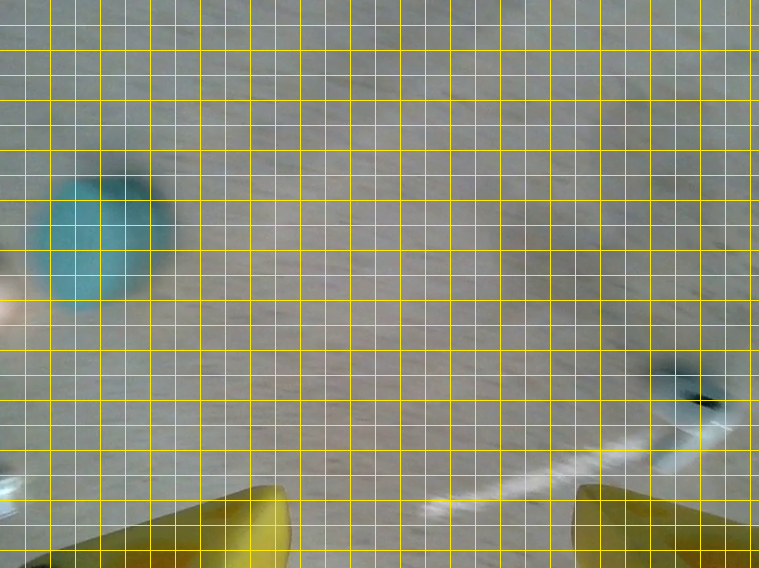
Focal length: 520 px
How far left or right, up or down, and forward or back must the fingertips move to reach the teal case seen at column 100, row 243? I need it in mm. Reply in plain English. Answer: 119 millimetres to the left, 15 millimetres up and 110 millimetres forward from the fingertips.
